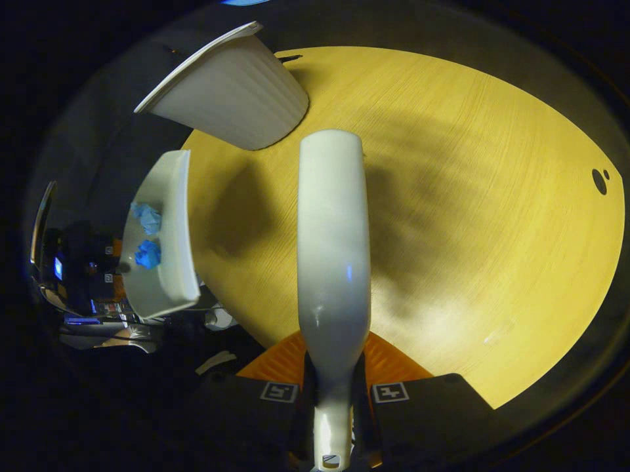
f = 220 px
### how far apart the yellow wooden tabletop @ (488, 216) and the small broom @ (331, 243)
210 millimetres

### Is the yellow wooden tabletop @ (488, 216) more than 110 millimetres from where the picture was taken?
yes

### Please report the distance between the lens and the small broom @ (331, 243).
92 millimetres

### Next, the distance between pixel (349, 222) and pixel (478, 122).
268 millimetres

